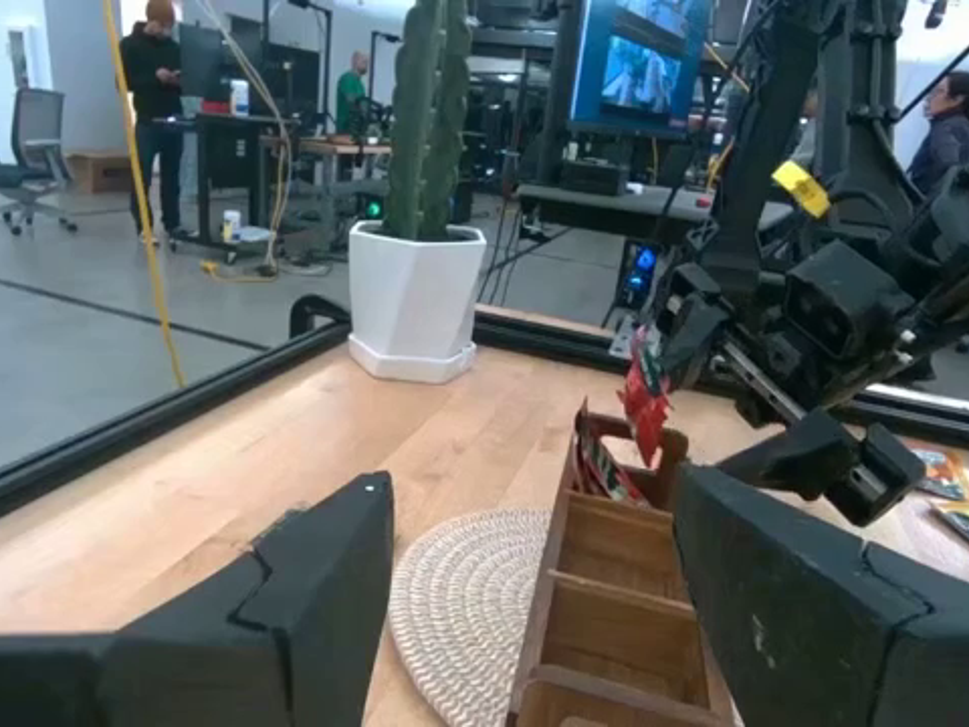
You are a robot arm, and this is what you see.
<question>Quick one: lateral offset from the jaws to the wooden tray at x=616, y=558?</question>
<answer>right 70 mm</answer>
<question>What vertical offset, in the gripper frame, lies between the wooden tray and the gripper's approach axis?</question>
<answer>down 162 mm</answer>
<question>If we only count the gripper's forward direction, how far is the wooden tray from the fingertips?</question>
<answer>203 mm</answer>
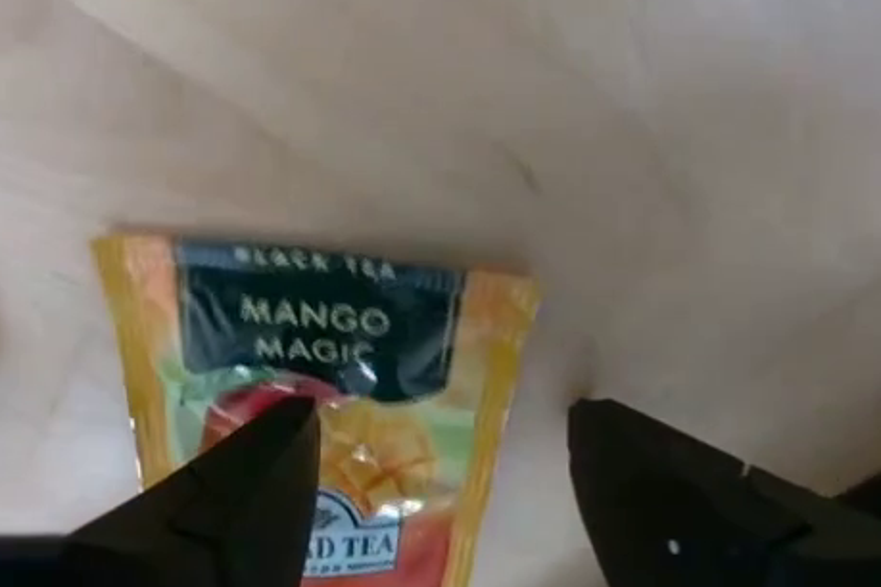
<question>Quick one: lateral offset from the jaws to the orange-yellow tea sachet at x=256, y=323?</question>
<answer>left 31 mm</answer>
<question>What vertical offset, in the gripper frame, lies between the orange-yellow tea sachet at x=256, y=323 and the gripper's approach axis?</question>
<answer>up 19 mm</answer>
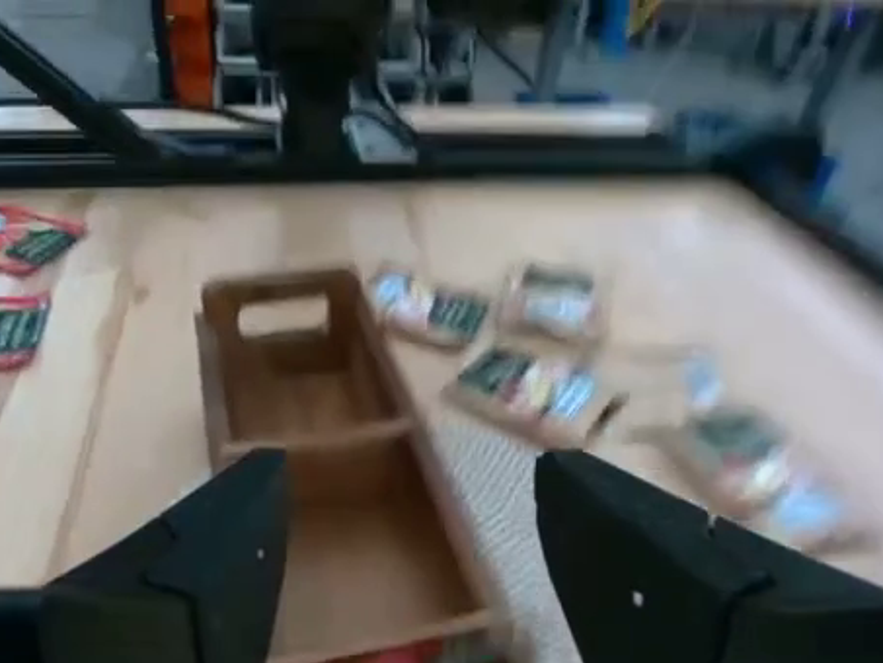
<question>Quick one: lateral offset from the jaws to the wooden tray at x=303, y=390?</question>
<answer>left 34 mm</answer>
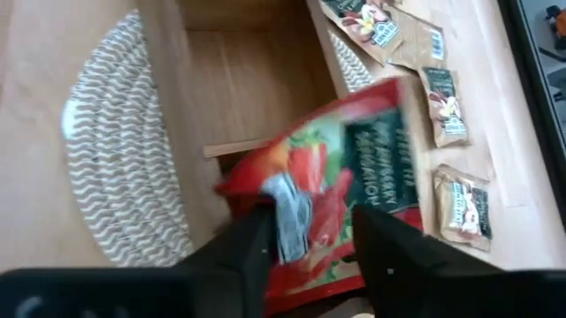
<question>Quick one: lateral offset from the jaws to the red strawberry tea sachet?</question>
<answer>right 6 mm</answer>
